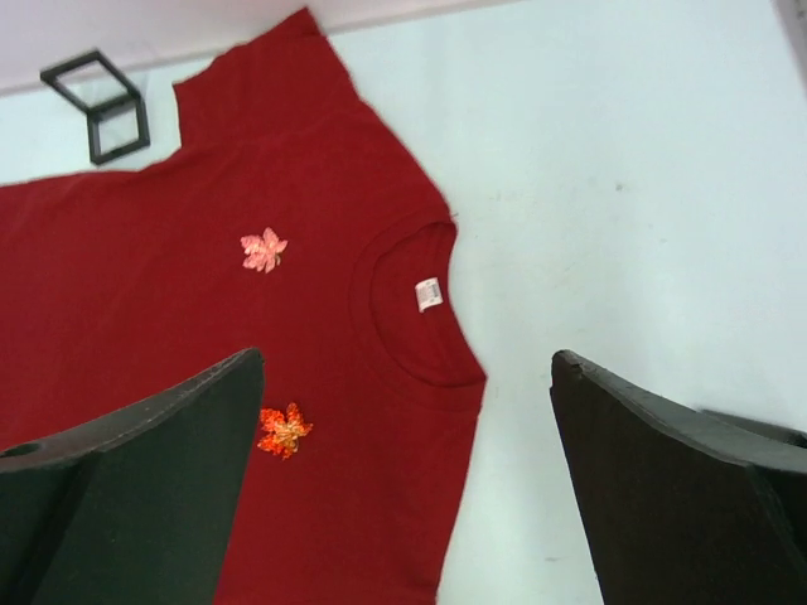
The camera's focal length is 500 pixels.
Question: How far forward, along the gripper's axis, is the small brooch seen at (286,429) from the tips of the jaws, in centimetres?
Answer: about 10.1cm

Question: Distance between end-effector fingertips and the garment seen at (284,236), in centimetres?
Answer: about 36.1cm

Question: Should you shift left or right to be lined up with the small brooch seen at (286,429)?
Answer: left

